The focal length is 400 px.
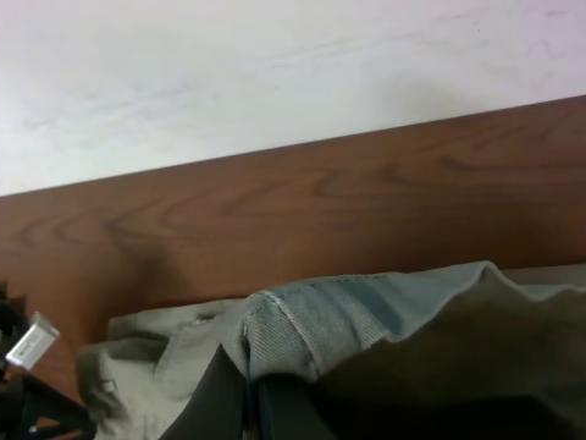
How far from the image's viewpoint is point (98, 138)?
1.965 ft

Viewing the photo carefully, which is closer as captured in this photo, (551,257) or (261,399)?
(261,399)

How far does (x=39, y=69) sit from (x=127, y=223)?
25.0 centimetres

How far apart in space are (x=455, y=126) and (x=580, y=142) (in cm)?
13.7

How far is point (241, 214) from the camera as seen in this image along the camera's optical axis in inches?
22.35

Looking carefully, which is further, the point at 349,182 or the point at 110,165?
the point at 110,165

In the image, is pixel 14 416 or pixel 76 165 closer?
pixel 14 416

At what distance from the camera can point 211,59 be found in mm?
482

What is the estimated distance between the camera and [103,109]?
0.547m

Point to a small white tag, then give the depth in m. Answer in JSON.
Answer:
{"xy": [29, 342], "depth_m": 0.323}

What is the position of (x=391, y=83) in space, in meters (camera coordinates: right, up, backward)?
(0.123, 0.173, -0.516)

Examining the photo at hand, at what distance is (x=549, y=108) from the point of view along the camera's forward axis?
0.539m

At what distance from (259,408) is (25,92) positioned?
62.7 centimetres

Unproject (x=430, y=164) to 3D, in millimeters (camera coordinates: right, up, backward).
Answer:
(178, 73, -538)

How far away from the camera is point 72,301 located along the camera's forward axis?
55.6 centimetres

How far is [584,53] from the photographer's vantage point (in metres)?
0.482

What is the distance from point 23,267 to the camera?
617mm

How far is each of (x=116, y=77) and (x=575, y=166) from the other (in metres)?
0.572
